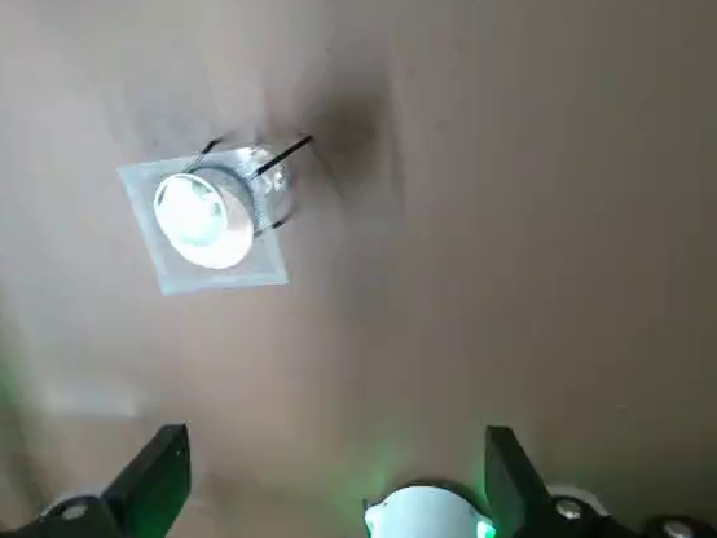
Prompt: how much distance between gripper fingers and the crucible @ 206,216
Use m.
Response: 0.326

